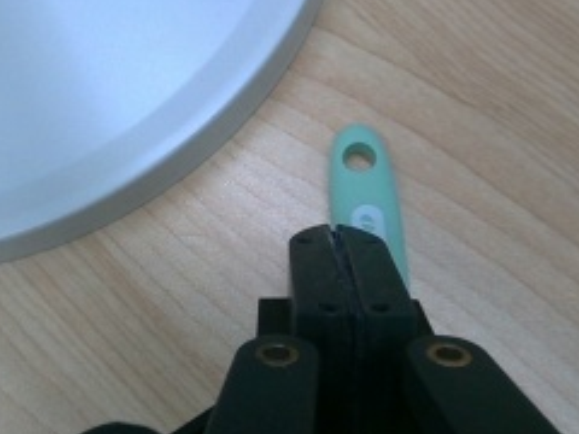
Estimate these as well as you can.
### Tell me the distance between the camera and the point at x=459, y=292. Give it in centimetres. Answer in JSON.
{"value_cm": 11.7}

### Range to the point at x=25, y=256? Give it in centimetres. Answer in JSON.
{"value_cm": 12.6}

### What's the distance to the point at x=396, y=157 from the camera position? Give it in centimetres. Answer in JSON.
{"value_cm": 12.7}

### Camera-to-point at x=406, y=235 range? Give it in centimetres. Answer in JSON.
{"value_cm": 12.1}

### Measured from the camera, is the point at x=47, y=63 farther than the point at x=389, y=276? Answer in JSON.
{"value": true}

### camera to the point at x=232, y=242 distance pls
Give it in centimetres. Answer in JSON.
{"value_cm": 12.4}

